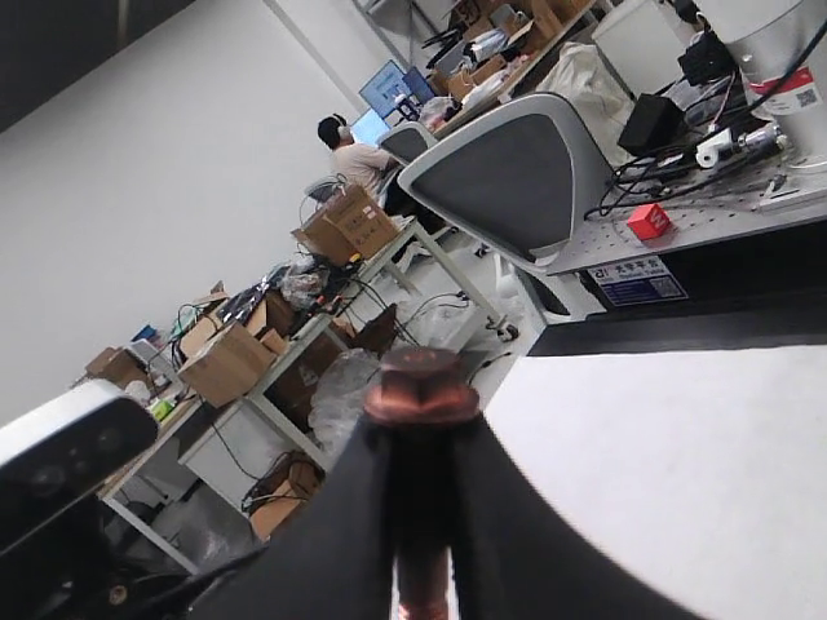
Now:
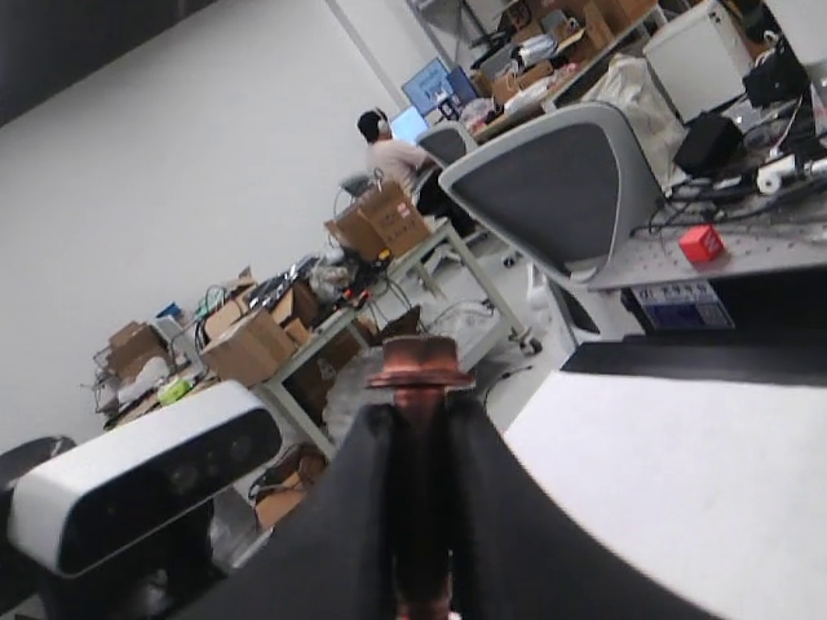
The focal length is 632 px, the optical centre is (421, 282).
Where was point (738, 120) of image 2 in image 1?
[678, 99]
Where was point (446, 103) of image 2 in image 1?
[404, 104]
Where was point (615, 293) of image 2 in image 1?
[575, 275]
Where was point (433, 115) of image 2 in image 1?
[393, 117]
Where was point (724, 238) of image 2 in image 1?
[670, 213]
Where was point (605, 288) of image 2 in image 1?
[565, 271]
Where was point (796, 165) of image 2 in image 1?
[732, 139]
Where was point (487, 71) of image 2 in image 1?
[442, 69]
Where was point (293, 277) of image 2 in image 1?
[265, 287]
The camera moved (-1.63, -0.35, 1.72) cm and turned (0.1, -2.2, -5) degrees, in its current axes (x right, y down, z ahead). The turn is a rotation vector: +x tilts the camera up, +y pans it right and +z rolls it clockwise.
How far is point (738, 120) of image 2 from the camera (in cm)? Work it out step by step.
Same point in image 1: (678, 99)
Lens distortion: small
With the camera's turn undone = (678, 99) rotated by (-0.1, 2.2, 5) degrees = (722, 122)
Shift in x = 722 - 738 = -16 px
Pixels from centre = 722 - 421 = 301 px
Depth = (focal length * move right - pixels from centre * move ahead) / shift = (632 * (-1.63) - 301 * 1.72) / (-16) = (-1030.16 - 517.72) / (-16) = -1547.88 / (-16) = 96.7 cm
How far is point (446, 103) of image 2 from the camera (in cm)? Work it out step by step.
Same point in image 1: (404, 104)
Lens distortion: small
With the camera's turn undone = (404, 104) rotated by (-0.1, 2.2, 5) degrees = (444, 105)
Shift in x = 444 - 446 = -2 px, too small to triangulate
Estimated depth ~ 495.8 cm
